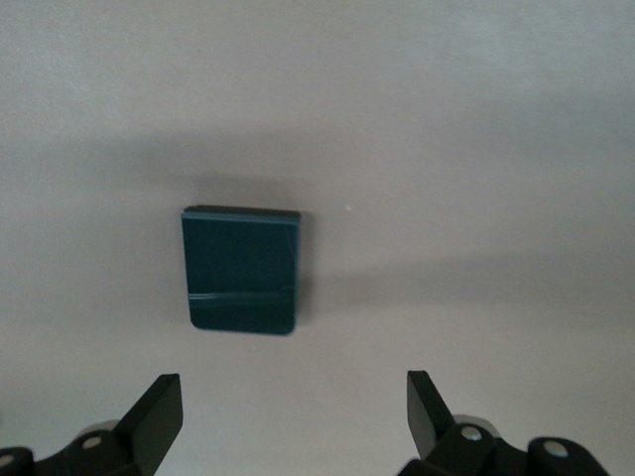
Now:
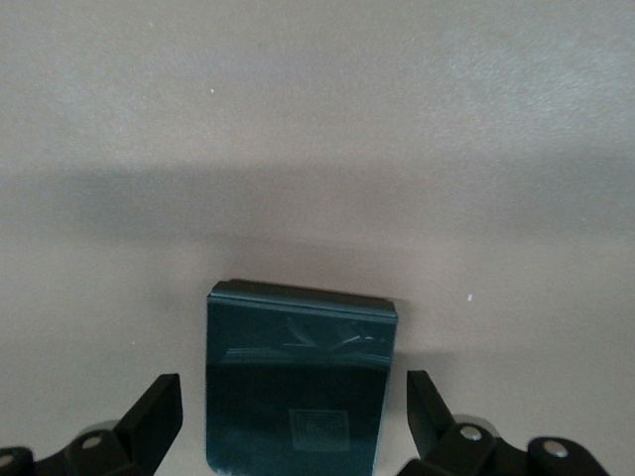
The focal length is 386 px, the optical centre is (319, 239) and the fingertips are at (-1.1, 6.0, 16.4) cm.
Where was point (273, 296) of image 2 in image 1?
[223, 213]
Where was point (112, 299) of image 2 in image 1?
[119, 223]
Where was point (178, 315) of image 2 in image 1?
[163, 230]
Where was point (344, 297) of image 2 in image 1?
[268, 212]
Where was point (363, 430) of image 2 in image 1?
[285, 294]
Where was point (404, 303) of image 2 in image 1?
[306, 213]
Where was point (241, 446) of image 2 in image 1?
[213, 312]
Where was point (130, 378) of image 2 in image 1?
[136, 274]
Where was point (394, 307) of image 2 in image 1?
[300, 215]
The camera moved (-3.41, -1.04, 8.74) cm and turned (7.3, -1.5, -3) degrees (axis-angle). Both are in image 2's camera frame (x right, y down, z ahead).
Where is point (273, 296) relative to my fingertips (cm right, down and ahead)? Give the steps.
Match in image 1: (223, 213)
Lens distortion: small
Without the rotation = (223, 213) rotated by (-7.3, 1.5, 3) degrees = (234, 258)
Parallax in x = 234 - 273 = -39 px
Pixels from centre = 234 - 319 = -85 px
Depth = (focal length · move right - pixels from centre · move ahead) / parallax = (386 · (-3.41) - (-85) · 8.74) / (-39) = (-1316.26 - (-742.9)) / (-39) = -573.36 / (-39) = 14.7 cm
Right of the camera = (x - centre x) · depth / focal length = (273 - 319) · 14.7 / 386 = -1.8 cm
Down from the camera = (y - centre y) · depth / focal length = (296 - 239) · 14.7 / 386 = 2.2 cm
Offset = (right, down, depth) - fingertips = (-1.8, 2.2, 14.7) - (-1.1, 6.0, 16.4) = (-0.7, -3.8, -1.7) cm
Between the fingers? no
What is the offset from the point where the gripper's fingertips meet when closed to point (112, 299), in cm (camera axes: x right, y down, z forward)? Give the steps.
Match in image 1: (119, 223)
Lens distortion: small
Without the rotation = (119, 223) rotated by (-7.3, 1.5, 3) degrees = (131, 262)
Parallax in y = 262 - 299 = -37 px
Pixels from centre = 262 - 239 = 23 px
Depth = (focal length · move down - pixels from centre · move ahead) / parallax = (386 · (-1.04) - 23 · 8.74) / (-37) = (-401.44 - 201.02) / (-37) = -602.46 / (-37) = 16.3 cm
Right of the camera ≈ -8.9 cm
Down from the camera ≈ 2.6 cm
Offset = (right, down, depth) - fingertips = (-8.9, 2.6, 16.3) - (-1.1, 6.0, 16.4) = (-7.8, -3.4, -0.1) cm
Between the fingers? no
